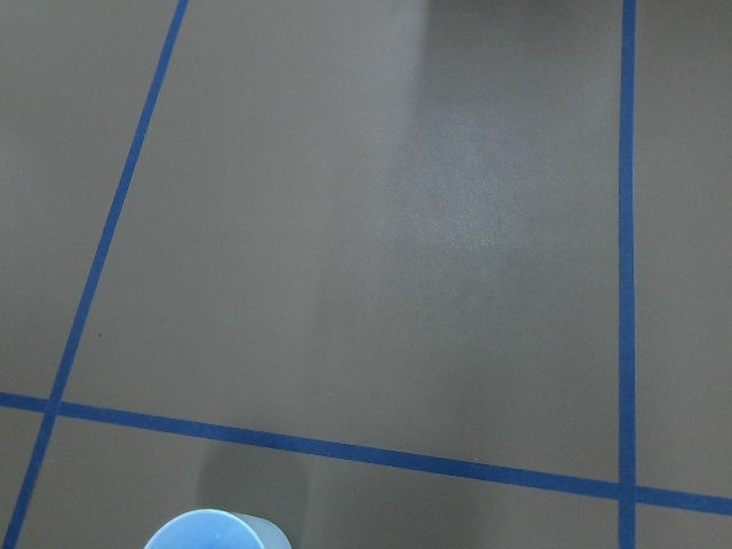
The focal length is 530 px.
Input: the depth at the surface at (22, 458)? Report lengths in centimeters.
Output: The camera is 37.6 centimeters from the surface at (22, 458).
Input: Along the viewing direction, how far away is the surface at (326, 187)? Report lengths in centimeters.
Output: I'd say 41.7 centimeters.
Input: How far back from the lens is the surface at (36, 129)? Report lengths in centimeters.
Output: Approximately 46.8 centimeters.
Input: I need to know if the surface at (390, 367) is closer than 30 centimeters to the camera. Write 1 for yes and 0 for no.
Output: 0
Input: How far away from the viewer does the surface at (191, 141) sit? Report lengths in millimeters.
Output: Approximately 445 millimeters.
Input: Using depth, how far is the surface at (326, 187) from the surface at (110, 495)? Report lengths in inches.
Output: 10.6 inches
